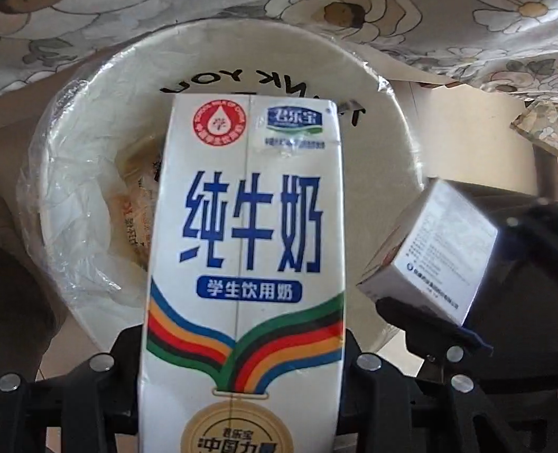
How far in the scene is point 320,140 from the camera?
84 millimetres

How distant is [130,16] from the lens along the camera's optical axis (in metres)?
0.083

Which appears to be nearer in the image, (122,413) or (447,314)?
(122,413)

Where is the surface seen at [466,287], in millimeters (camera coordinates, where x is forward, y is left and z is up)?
(121, -81, -26)

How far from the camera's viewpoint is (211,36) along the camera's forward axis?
0.168 meters

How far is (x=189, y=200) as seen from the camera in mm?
77

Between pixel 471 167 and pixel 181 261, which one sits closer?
pixel 181 261

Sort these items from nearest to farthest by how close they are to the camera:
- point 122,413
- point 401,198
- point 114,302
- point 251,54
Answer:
1. point 122,413
2. point 114,302
3. point 251,54
4. point 401,198

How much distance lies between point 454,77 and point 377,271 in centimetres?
22.9

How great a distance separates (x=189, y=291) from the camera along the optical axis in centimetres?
7.2

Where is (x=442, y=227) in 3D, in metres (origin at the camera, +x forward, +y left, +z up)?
(0.129, -0.072, -0.001)

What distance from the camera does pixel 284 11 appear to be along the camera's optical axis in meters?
0.154

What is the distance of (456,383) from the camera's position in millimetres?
70

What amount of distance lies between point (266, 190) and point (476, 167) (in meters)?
0.841

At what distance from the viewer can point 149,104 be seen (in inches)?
9.01

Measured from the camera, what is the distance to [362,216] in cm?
26.9

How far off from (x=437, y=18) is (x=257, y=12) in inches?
3.81

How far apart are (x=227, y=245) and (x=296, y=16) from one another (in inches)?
6.13

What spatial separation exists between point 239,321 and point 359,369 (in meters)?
0.036

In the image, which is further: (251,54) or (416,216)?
(251,54)

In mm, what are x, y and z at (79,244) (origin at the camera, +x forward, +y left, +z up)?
(156, 111, -11)

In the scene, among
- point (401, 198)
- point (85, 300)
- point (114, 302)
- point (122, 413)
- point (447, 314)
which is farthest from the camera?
point (401, 198)

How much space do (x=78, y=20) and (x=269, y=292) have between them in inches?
3.83
